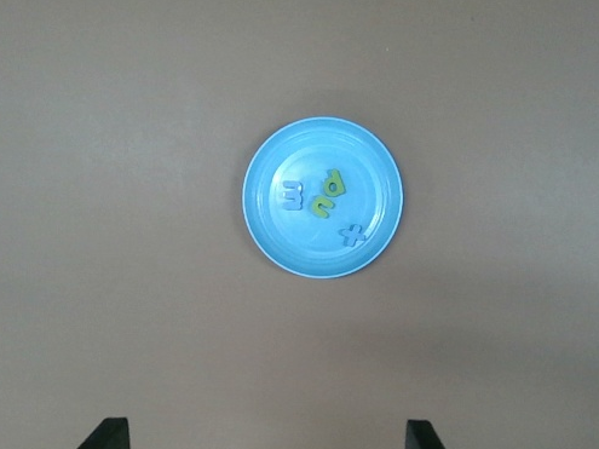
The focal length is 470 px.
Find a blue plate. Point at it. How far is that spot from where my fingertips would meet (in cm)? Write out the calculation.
Where the fingertips would meet: at (267, 446), depth ≈ 16.4 cm
Blue plate: at (323, 190), depth ≈ 60.0 cm
Ahead = object depth - fingertip depth = 60.0 - 16.4 = 43.6 cm
Right of the fingertips ≈ 4.5 cm
Down from the fingertips ≈ -16.2 cm
Straight-line distance = √(ahead² + right² + down²) = √(43.6² + 4.5² + (-16.2)²) = 46.7 cm
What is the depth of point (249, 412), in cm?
65.1
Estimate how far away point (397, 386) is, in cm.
64.0
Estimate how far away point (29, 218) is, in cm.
62.1
